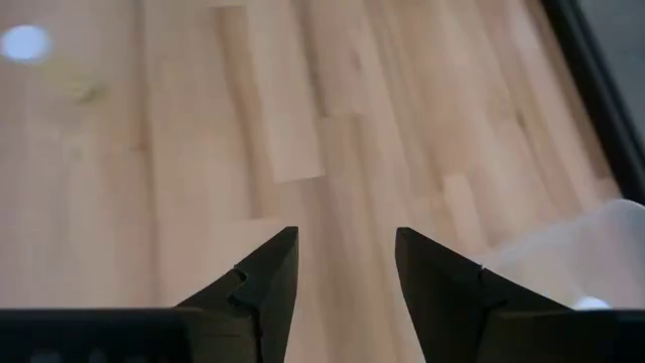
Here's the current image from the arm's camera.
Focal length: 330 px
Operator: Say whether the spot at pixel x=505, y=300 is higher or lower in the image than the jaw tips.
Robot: The spot at pixel x=505, y=300 is lower in the image.
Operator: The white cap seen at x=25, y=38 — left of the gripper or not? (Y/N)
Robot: Y
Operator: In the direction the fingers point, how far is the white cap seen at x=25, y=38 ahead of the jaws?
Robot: The forward distance from the fingertips along the approach axis to the white cap seen at x=25, y=38 is 208 millimetres.
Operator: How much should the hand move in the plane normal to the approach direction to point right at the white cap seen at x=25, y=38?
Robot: In the gripper's own frame, pointing the fingers straight at the white cap seen at x=25, y=38 calls for a shift of 264 millimetres to the left and 74 millimetres up.
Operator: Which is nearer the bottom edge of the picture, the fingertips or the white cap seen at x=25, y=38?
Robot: The fingertips are nearer the bottom of the picture than the white cap seen at x=25, y=38.
